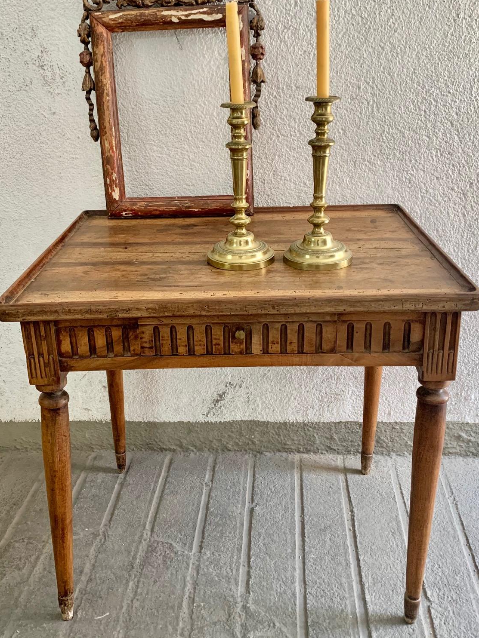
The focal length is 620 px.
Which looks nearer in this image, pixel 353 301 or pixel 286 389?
pixel 353 301

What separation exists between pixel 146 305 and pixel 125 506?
0.90 meters

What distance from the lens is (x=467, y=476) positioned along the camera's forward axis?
75.8 inches

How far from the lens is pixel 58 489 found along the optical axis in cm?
134

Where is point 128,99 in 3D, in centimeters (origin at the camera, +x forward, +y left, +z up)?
(164, 30, 60)

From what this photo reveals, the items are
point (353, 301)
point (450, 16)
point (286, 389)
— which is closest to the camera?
point (353, 301)

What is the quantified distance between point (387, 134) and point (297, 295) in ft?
2.46

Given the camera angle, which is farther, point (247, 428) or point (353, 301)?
point (247, 428)

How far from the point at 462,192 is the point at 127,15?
3.32 feet

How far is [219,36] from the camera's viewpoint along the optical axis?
5.20 ft

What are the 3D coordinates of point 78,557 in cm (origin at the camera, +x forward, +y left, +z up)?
(165, 42, -63)

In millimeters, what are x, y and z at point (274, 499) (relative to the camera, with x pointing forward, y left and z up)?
(1843, -103, -528)

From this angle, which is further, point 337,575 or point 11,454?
point 11,454

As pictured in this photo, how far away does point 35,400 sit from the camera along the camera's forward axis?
6.67 feet

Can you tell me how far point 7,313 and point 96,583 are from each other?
0.80 meters

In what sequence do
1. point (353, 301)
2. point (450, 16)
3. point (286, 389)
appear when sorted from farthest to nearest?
point (286, 389) > point (450, 16) > point (353, 301)

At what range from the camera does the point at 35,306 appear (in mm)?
1142

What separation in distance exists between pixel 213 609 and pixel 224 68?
136 cm

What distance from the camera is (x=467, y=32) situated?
61.9 inches

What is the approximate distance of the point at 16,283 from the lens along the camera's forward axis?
1225 millimetres

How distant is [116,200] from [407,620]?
1.25 metres

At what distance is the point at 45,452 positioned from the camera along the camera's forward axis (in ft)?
4.26

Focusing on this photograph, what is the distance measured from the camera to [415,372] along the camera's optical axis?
192 centimetres
